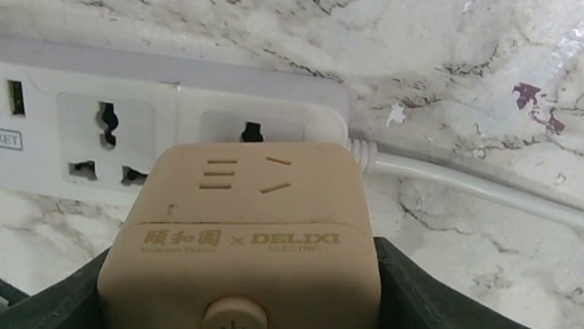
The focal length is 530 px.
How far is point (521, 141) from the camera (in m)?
0.195
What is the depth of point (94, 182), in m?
0.188
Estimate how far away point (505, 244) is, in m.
0.214
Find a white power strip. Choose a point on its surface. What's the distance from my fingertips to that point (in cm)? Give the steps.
Where the fingertips would meet: at (258, 250), depth ~ 14.9 cm
White power strip: at (59, 121), depth ~ 17.8 cm
Ahead = object depth - fingertip depth = 17.8 - 14.9 = 2.9 cm
Right of the fingertips ~ -6.9 cm
Down from the fingertips ~ -4.0 cm
Distance = sqrt(ahead**2 + right**2 + down**2) = sqrt(2.9**2 + (-6.9)**2 + (-4.0)**2) = 8.5 cm
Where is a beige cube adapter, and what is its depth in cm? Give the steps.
Pixel: (238, 285)
Opposite edges: (100, 296), (378, 296)
Span in the image = 378 - 100 = 278 px
Actual span ~ 5.5 cm
Depth = focal length * actual span / span in the image = 530 * 5.5 / 278 = 10.5 cm
